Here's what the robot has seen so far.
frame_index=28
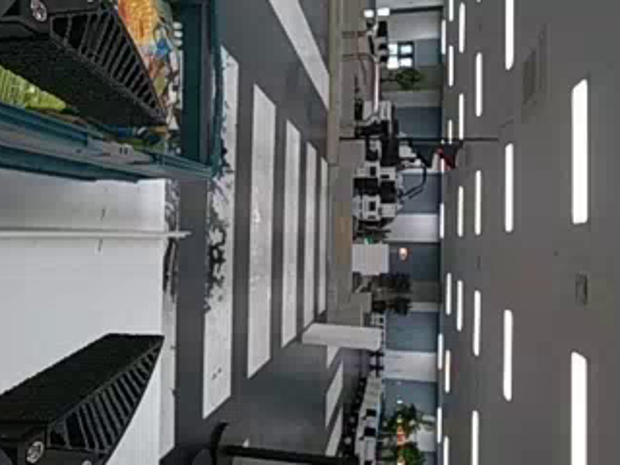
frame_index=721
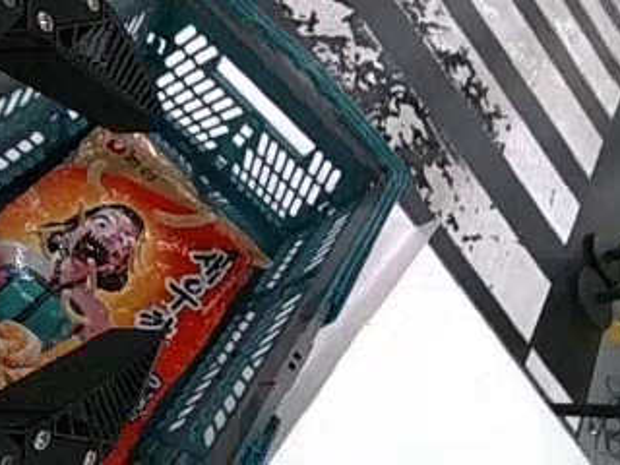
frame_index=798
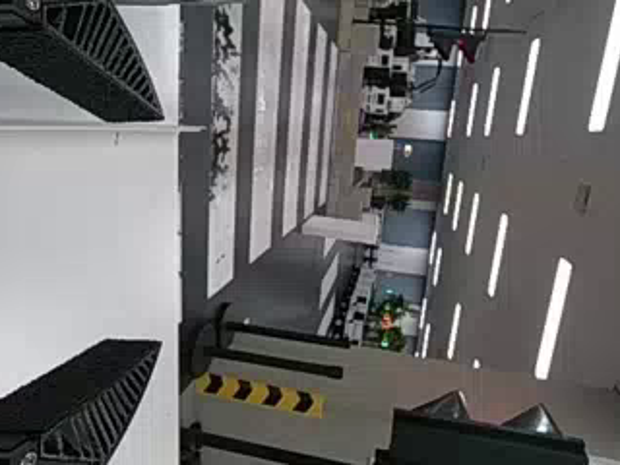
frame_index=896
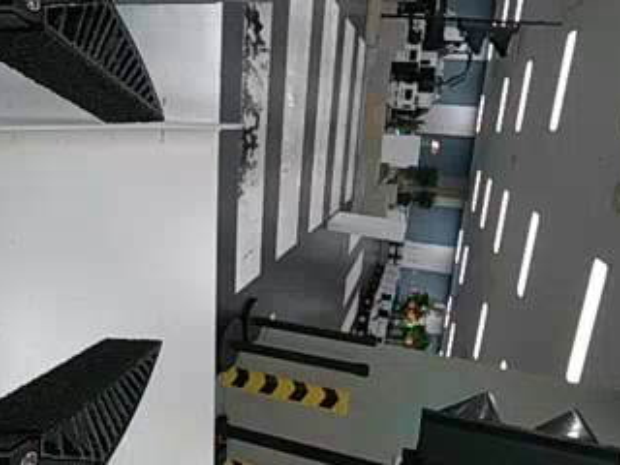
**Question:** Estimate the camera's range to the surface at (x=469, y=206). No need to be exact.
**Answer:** 13.1 m from the camera.

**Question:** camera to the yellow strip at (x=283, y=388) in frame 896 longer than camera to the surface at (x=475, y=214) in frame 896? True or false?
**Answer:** false

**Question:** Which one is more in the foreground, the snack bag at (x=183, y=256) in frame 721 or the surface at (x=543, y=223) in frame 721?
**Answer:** Pretty sure it's the snack bag at (x=183, y=256) in frame 721.

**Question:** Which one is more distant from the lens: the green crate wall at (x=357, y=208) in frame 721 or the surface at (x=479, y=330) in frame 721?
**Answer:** The surface at (x=479, y=330) in frame 721.

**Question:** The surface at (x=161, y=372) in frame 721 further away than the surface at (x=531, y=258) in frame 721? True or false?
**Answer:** false

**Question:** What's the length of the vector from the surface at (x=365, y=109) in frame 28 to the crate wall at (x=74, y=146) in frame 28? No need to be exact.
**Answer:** Roughly 8.9 m.

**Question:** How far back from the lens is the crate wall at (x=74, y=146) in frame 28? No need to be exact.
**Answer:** Roughly 0.3 m from the viewpoint.

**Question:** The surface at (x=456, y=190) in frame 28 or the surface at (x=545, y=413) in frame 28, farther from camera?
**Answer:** The surface at (x=456, y=190) in frame 28, it's more distant.

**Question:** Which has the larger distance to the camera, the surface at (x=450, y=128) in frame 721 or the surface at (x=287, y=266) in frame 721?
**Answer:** My answer is the surface at (x=450, y=128) in frame 721.

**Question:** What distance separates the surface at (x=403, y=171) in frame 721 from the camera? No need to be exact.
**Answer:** That's 0.3 m.

